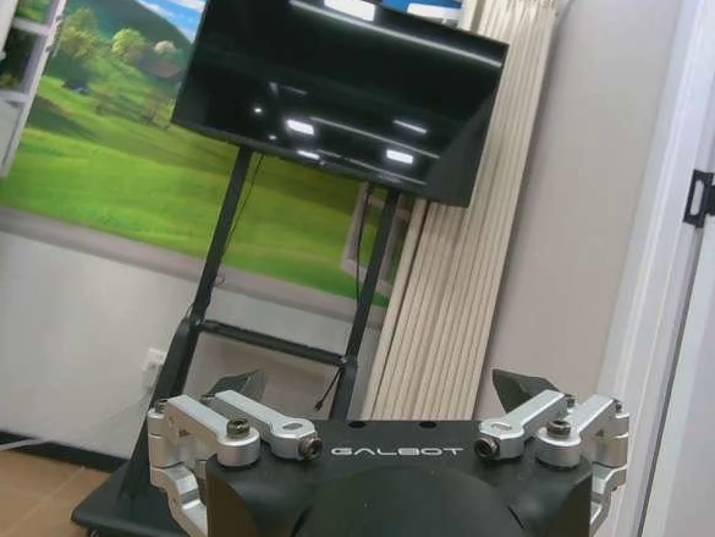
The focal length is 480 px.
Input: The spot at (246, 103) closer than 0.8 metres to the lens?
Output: no
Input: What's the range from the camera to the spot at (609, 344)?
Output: roughly 1.08 metres
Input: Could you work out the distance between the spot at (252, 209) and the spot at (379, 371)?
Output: roughly 0.71 metres
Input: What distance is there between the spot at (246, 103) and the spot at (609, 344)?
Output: roughly 1.20 metres
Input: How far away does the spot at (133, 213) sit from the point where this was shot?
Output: roughly 1.64 metres
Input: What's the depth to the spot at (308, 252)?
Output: roughly 1.72 metres
